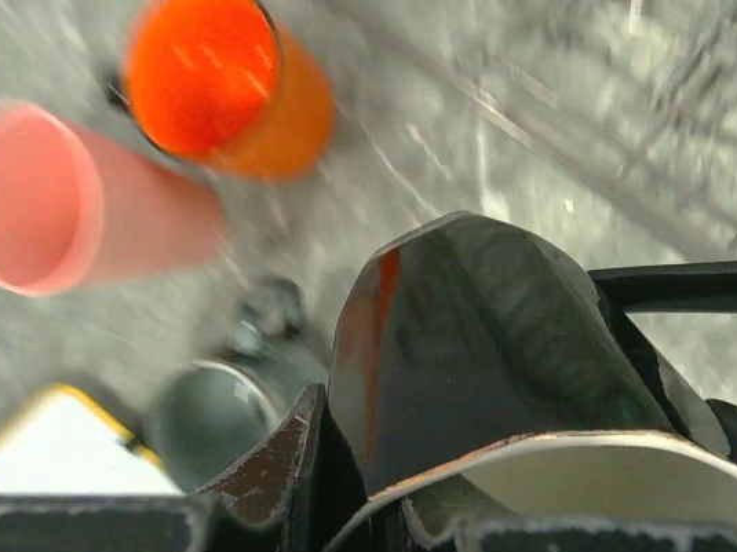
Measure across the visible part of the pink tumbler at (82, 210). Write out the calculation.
True span ≈ 8.2 cm
Opposite edges: (44, 295), (113, 142)
Span in the image = √((113 − 44)² + (295 − 142)²) = 168 px
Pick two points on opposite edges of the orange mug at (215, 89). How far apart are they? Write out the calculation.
True span ≈ 11.0 cm
Opposite edges: (126, 89), (329, 89)
Span in the image = 329 − 126 = 203 px
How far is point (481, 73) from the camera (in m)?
0.302
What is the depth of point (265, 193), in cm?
35.2
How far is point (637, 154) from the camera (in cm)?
28.1
